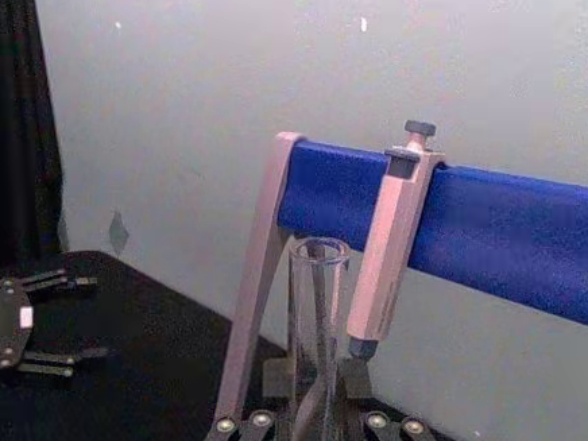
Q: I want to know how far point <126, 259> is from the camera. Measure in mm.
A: 878 mm, roughly.
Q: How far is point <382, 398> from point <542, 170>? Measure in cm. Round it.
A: Close to 28 cm.
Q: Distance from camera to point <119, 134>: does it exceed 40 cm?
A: yes
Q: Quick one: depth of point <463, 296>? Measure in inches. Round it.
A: It's 18 in away.
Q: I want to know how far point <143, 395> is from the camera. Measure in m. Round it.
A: Somewhere near 0.54 m.
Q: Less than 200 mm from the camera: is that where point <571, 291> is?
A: no
